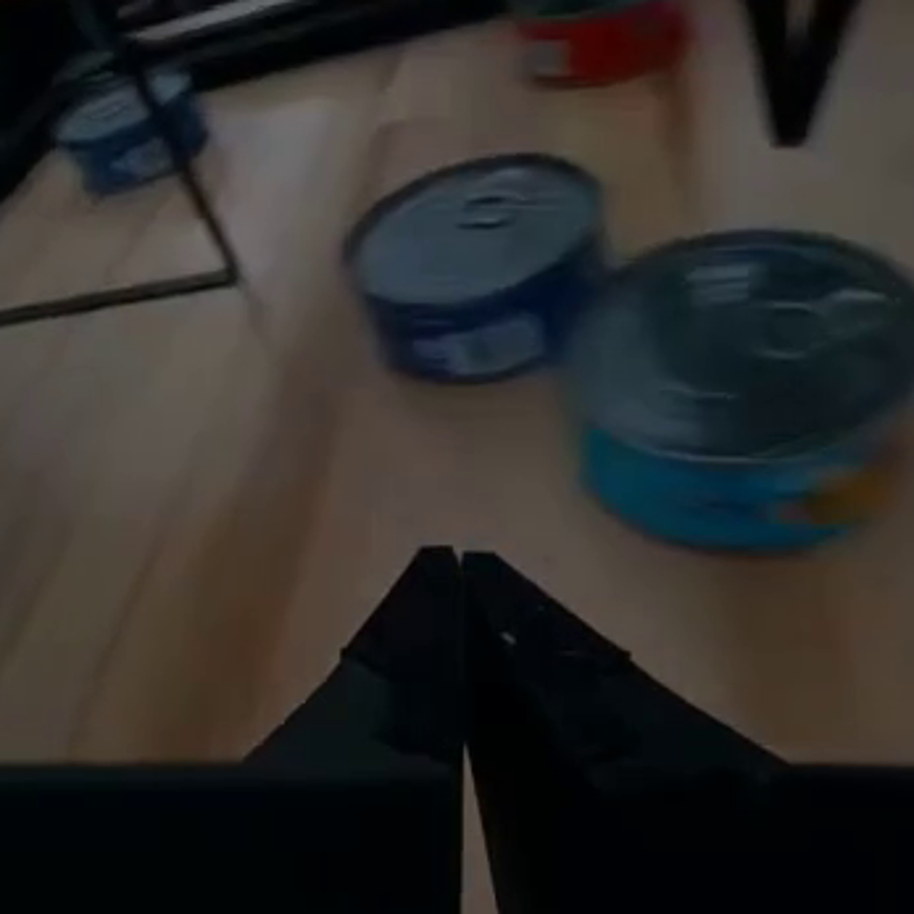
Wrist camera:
Ignore everything else; how wide is the blue-labelled tin at pixel [475, 254], in m? Leave out the unit. Answer: 0.074
Estimate the real-world distance between the red can at pixel [596, 14] and the blue-labelled tin at pixel [475, 254]. [m] Leave out the unit. Answer: 0.179
